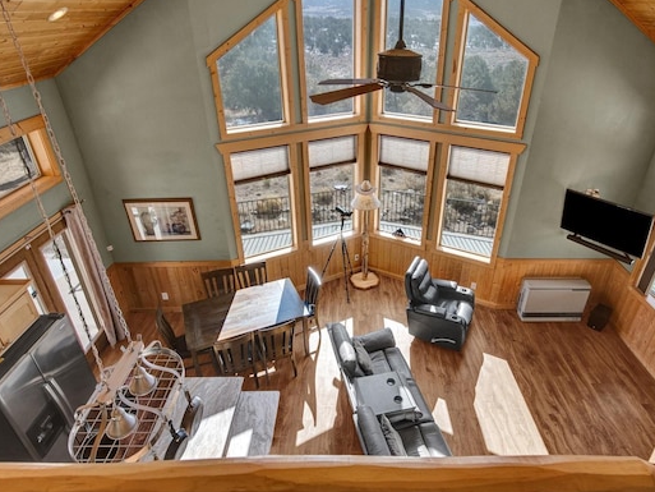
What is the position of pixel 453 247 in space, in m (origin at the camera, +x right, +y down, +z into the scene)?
(2.08, 0.01, 6.68)

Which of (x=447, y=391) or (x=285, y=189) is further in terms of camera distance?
(x=285, y=189)

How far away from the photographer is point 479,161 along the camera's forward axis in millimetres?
5876

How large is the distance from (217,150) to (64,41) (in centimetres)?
193

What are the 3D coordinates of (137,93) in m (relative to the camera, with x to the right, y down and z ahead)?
(-2.36, -1.90, 5.22)

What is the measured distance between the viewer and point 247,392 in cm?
430

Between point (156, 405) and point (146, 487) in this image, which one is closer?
point (146, 487)

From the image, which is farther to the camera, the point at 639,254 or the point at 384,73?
the point at 639,254

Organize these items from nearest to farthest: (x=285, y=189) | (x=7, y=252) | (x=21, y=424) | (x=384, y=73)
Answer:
1. (x=384, y=73)
2. (x=21, y=424)
3. (x=7, y=252)
4. (x=285, y=189)

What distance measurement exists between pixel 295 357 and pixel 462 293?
8.49 feet

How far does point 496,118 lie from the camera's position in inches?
217

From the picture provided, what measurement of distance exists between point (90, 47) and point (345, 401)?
17.1ft

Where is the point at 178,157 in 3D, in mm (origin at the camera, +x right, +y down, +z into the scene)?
(-1983, -1186, 5612)

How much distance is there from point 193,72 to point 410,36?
9.92 ft

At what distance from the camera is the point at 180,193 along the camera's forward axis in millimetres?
5875

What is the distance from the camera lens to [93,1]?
4057mm

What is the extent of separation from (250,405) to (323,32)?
486 cm

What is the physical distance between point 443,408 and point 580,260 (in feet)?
10.5

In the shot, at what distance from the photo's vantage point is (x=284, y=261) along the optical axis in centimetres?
673

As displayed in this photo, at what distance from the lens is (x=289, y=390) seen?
5242mm

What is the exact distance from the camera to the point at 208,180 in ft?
18.9

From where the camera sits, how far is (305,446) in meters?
4.59

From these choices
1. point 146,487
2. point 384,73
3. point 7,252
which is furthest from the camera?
point 7,252
